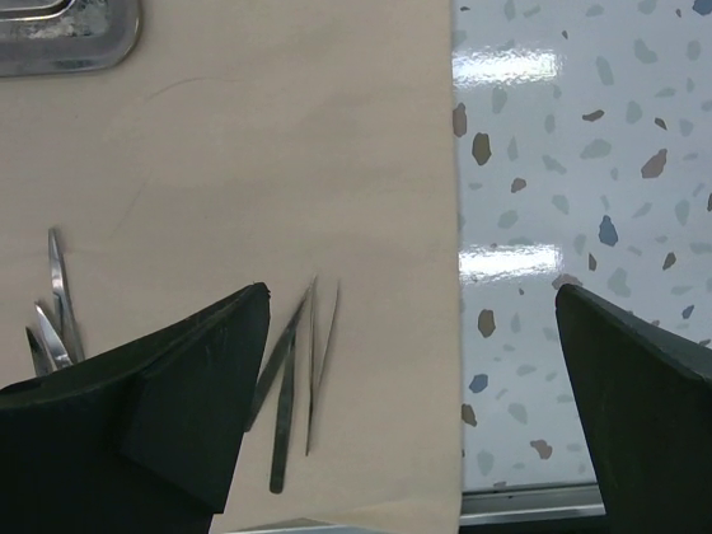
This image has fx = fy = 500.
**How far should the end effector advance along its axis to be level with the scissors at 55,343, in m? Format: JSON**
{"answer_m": 0.076}

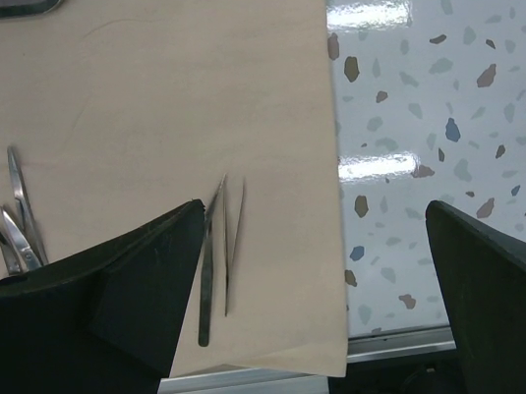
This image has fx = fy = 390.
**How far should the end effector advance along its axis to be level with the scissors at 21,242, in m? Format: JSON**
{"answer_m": 0.074}

